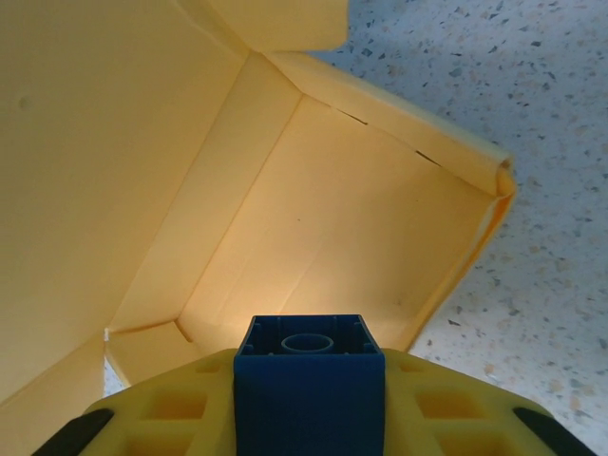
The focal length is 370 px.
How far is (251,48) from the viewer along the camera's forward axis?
13.8 cm

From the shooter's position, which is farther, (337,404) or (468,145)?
(468,145)

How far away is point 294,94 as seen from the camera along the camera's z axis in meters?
0.171

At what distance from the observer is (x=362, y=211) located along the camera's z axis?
15.9 centimetres

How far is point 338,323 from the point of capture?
9.6cm

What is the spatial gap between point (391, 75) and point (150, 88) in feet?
0.322

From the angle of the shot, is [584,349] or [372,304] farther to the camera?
[372,304]

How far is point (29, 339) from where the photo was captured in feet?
0.392

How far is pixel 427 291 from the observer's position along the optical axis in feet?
0.476

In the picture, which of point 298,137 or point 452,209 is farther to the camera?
point 298,137

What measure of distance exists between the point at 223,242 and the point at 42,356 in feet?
0.293

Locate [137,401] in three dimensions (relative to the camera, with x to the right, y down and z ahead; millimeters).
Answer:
(-30, 31, 66)

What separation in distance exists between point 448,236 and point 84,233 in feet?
0.420

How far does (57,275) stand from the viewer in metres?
0.117

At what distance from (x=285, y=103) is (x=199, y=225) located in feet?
0.226

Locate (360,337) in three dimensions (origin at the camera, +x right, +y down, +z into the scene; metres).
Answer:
(0.013, 0.025, 0.089)

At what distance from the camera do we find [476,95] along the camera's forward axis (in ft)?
0.463
